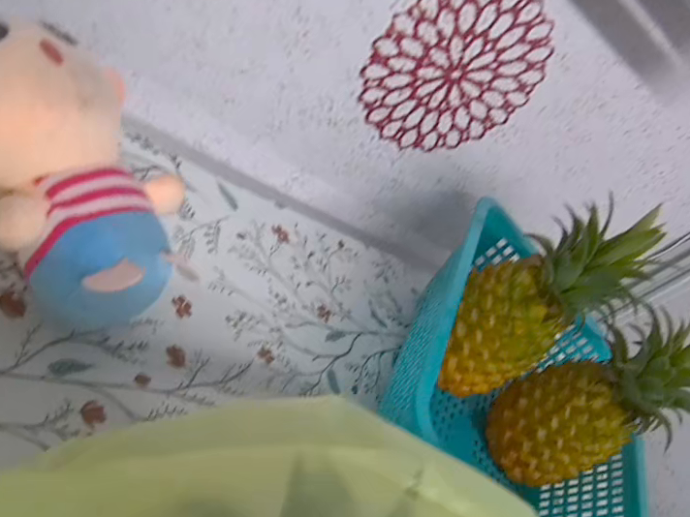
What's the camera's distance to pixel <47, 151> (millimeters)? Just the number.
=> 325
What's the camera's distance to pixel <226, 31> (millimeters)? Just the number.
=> 491
What's the camera's distance to pixel <633, 101> (millimeters)? Just the number.
=> 642
What's the camera's distance to pixel <376, 258> (millimeters)? Just the number.
=> 627
What's the camera's distance to pixel <420, 247> (millimeters)? Just the number.
=> 700
What's the camera's distance to pixel <518, 251> (millimeters)? Just the number.
=> 678
